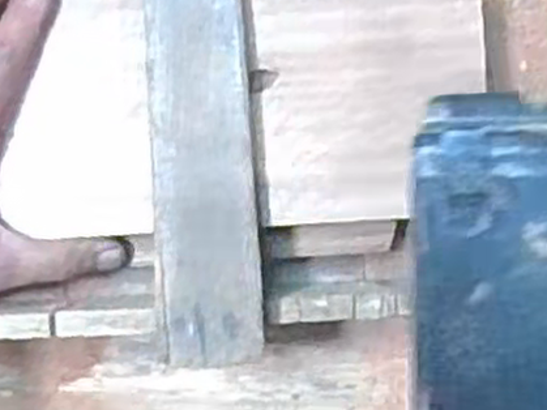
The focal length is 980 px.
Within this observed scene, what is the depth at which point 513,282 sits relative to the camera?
1.331 feet

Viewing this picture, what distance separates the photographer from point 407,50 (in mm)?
424

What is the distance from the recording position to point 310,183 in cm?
43.1

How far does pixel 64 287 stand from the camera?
0.469 metres

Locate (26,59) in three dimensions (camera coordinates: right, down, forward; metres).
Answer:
(-0.108, -0.064, 0.421)

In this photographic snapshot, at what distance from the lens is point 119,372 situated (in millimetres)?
531

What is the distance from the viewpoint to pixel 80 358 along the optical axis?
0.528 m

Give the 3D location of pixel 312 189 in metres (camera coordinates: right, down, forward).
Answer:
(0.017, -0.007, 0.431)

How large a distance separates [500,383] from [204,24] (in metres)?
0.192

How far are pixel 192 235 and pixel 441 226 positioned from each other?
0.103 m

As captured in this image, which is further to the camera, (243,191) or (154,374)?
(154,374)

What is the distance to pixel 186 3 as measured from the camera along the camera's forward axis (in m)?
0.410

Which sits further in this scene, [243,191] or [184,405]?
[184,405]

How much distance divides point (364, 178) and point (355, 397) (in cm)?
14.6

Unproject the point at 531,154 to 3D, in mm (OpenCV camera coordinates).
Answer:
(102, -20, 395)

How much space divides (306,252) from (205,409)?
0.399 ft

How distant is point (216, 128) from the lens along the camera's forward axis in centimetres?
41.3

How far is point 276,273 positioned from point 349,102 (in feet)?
0.308

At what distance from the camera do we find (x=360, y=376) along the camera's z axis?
20.62 inches

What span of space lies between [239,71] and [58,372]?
21.3cm
